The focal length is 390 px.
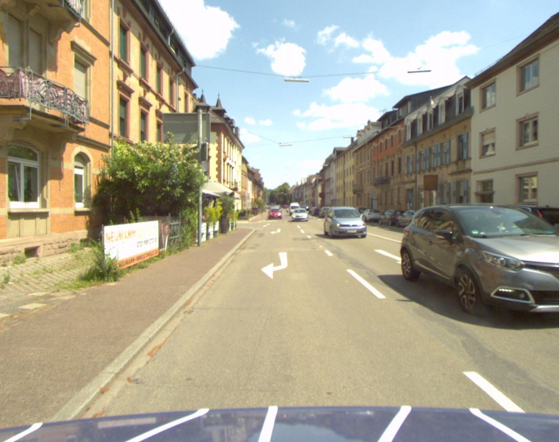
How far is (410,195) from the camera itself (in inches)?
1596

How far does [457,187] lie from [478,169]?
10.5 feet

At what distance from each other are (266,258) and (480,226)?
7.35 metres

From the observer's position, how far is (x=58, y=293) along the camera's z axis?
24.5 feet

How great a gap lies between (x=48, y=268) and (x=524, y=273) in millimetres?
10753

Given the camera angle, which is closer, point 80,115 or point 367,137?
point 80,115

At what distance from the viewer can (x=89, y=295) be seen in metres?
7.41

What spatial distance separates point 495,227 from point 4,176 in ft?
37.1

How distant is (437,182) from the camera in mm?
33008

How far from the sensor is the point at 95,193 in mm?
14945

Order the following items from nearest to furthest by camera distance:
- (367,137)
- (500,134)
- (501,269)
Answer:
(501,269), (500,134), (367,137)

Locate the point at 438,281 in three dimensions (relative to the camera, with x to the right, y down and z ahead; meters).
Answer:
(2.63, 0.98, 6.58)

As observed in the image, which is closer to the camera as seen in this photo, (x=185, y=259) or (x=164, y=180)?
(x=185, y=259)

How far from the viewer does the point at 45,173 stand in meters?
11.8

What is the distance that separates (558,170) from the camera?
18.9 m

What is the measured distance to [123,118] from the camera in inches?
704

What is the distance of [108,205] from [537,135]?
77.5 feet

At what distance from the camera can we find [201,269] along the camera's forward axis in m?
10.8

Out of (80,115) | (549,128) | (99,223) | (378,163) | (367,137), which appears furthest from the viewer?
(367,137)

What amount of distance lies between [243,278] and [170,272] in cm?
196

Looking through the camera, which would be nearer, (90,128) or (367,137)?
(90,128)

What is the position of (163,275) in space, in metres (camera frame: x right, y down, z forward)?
(-2.85, 1.34, 9.64)

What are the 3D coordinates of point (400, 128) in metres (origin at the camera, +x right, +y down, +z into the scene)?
(13.13, -10.02, 42.74)
